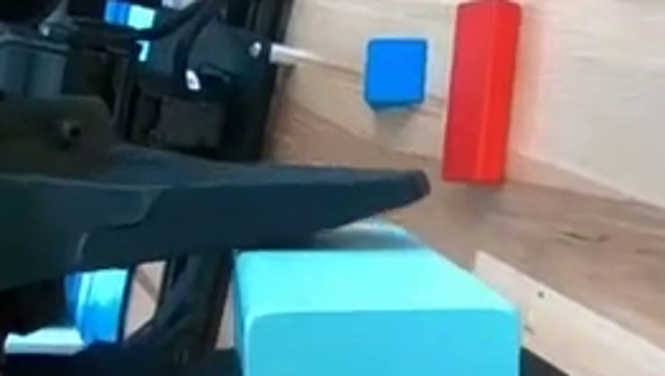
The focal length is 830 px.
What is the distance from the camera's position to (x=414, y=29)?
42.2cm

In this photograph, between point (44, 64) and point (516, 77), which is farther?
point (44, 64)

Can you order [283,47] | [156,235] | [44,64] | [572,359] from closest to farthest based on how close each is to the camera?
[156,235], [572,359], [44,64], [283,47]

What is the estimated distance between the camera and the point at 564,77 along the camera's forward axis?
332mm

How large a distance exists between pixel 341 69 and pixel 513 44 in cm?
14.3

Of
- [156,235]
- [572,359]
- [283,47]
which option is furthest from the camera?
[283,47]

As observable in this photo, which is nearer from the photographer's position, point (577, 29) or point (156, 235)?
point (156, 235)

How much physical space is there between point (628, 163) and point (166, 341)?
36.6 cm

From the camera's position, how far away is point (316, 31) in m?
0.512

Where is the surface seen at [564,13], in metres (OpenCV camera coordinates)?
(0.092, -0.068, 0.337)

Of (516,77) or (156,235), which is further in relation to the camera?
(516,77)

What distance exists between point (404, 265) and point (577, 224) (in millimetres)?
218

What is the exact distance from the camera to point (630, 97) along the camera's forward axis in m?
0.304

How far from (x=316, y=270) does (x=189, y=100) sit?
1.419 feet

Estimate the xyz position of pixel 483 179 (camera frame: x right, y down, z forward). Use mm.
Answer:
(63, -3, 349)

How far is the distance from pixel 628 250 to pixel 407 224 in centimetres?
13.1

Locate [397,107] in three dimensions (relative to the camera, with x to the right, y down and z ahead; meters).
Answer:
(0.032, -0.040, 0.424)

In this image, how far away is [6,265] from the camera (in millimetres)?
134

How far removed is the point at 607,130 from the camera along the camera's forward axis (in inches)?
12.21

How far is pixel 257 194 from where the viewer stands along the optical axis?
0.135 metres

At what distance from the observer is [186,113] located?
1.734ft

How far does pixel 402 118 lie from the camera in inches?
16.65

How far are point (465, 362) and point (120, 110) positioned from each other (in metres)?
0.445
